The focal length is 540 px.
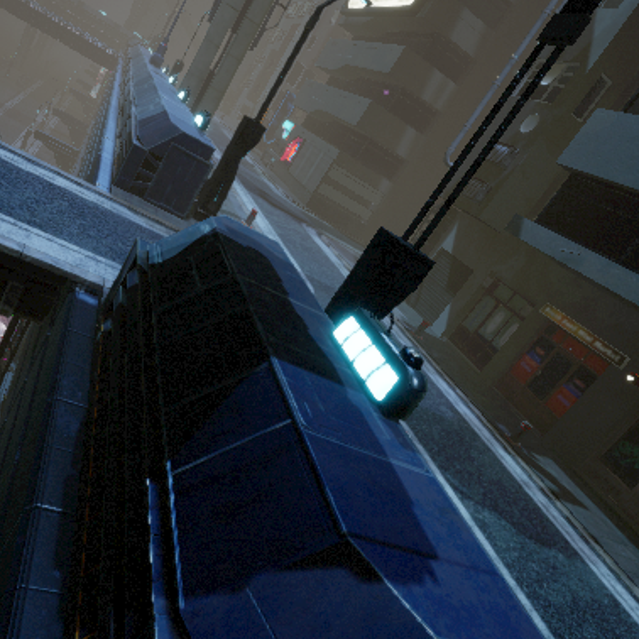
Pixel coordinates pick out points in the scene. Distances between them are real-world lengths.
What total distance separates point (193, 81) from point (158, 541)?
27.4 metres

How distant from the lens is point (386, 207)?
32290 mm

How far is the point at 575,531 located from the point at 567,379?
541cm

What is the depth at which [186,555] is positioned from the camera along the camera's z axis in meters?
2.92

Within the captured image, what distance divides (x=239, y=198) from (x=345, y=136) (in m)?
14.4

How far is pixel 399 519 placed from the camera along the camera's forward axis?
321cm

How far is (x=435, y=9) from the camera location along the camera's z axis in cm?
2774

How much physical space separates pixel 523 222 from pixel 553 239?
117 cm

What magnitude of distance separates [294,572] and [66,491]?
114 inches

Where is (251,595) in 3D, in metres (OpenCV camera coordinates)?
(-0.35, 1.36, 2.68)

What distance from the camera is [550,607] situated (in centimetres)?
790

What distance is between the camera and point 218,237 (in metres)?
6.27

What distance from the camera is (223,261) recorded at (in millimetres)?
5716

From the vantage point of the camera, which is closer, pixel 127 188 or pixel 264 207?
pixel 127 188

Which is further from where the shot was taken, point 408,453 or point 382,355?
point 382,355

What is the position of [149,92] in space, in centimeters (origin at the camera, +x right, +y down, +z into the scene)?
(-628, -836, 1901)

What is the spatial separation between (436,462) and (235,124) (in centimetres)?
5716

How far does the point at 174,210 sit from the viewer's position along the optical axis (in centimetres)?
1362

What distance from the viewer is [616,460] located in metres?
14.1

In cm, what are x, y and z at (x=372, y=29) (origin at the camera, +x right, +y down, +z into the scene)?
(313, -1819, 3420)

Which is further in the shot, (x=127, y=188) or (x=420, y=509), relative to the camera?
(x=127, y=188)

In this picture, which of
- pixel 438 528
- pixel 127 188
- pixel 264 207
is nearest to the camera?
pixel 438 528

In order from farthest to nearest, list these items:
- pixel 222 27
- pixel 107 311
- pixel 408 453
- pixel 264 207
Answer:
pixel 222 27, pixel 264 207, pixel 107 311, pixel 408 453
